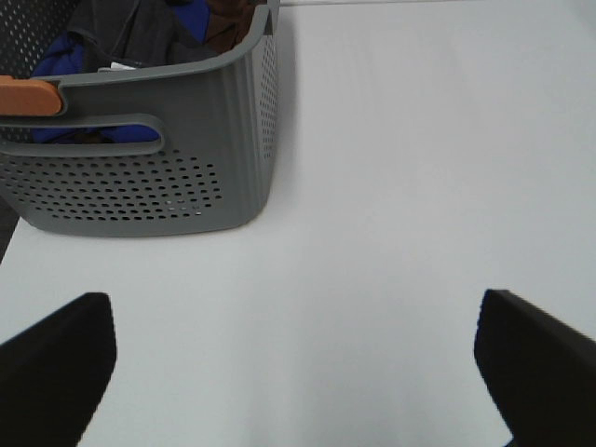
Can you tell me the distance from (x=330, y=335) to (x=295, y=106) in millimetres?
280

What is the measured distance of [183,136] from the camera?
0.32 m

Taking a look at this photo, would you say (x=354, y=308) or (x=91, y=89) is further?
(x=354, y=308)

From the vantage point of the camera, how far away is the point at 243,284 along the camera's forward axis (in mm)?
397

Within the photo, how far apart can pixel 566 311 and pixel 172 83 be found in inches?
13.64

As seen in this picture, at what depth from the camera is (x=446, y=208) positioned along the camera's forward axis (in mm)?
441

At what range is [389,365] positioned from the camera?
1.151 ft

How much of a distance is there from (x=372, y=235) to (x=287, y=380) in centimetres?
15.1

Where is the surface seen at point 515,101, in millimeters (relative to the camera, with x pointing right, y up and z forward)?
(252, 116, 532)

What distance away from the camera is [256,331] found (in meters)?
0.37

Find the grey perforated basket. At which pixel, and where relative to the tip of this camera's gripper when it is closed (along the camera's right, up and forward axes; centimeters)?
[167,186], offset (-10.2, 4.5, 24.2)

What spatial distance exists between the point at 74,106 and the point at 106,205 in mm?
113

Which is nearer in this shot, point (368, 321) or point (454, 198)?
point (368, 321)

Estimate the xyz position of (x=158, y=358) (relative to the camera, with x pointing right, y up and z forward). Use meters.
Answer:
(-0.107, -0.120, 0.360)

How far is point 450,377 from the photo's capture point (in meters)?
0.34

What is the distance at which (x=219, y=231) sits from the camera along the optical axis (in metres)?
0.43

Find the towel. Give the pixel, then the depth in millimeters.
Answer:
(141,33), 474 millimeters

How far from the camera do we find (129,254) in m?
0.42

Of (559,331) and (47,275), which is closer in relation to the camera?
(559,331)
